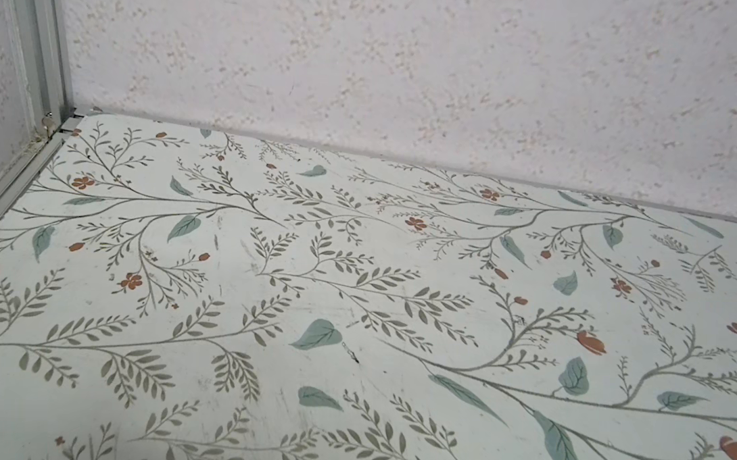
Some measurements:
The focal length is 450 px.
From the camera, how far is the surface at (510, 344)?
About 0.315 metres
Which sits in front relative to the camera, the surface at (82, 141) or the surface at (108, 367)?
The surface at (108, 367)
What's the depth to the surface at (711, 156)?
About 0.542 metres
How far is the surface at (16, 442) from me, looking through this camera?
About 0.167 metres
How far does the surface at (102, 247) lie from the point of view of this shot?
About 0.263 metres
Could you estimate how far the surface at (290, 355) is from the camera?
About 0.252 metres
